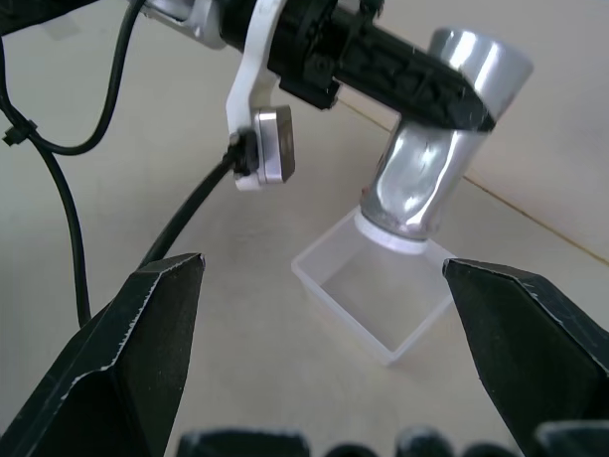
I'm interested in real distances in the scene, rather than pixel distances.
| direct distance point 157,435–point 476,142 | 17.8cm |
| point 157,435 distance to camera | 6.9cm |
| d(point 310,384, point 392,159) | 14.7cm |
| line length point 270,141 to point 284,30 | 4.7cm |
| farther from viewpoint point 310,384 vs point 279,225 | Point 279,225 |
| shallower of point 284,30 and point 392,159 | Point 284,30 |
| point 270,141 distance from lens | 18.2cm |
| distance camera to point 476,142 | 18.7cm |
